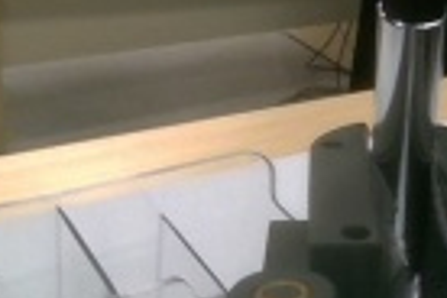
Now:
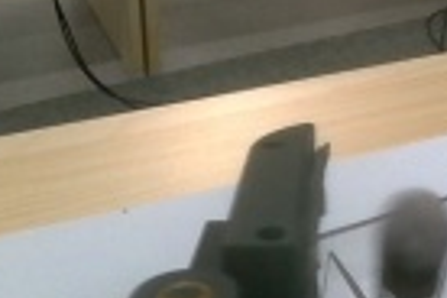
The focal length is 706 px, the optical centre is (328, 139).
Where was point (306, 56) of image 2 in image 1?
hidden
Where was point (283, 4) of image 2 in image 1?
[135, 96]
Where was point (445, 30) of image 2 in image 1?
hidden
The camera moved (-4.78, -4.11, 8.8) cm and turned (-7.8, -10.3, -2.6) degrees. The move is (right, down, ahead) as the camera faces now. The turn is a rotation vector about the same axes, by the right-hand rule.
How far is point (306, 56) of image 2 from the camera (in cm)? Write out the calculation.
Same point in image 1: hidden, so can't triangulate
Depth by eye ≈ 175.8 cm
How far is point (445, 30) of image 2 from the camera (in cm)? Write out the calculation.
Same point in image 1: hidden, so can't triangulate
Depth by eye ≈ 193.7 cm
